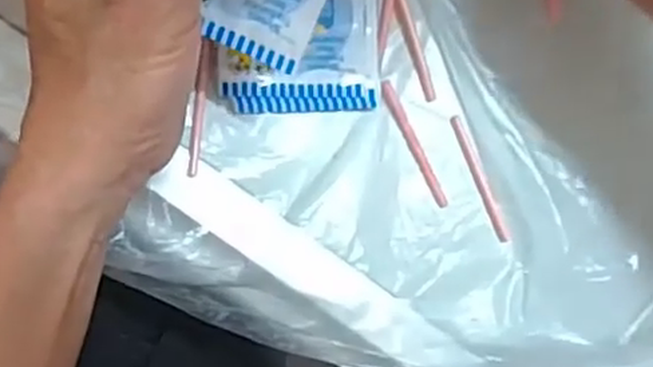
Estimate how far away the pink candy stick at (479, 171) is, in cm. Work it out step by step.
Edge pixels: (454, 115), (506, 242)
True size ≈ 6.4 cm
Size in the image = sqrt((506 - 454)^2 + (242 - 115)^2) = 137 px
Focal length ≈ 820 px
Depth = focal length * true size / size in the image = 820 * 6.4 / 137 = 38.3 cm
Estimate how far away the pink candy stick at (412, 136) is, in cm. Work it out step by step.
Edge pixels: (382, 81), (444, 207)
True size ≈ 6.5 cm
Size in the image = sqrt((444 - 382)^2 + (207 - 81)^2) = 140 px
Depth = focal length * true size / size in the image = 820 * 6.5 / 140 = 38.1 cm
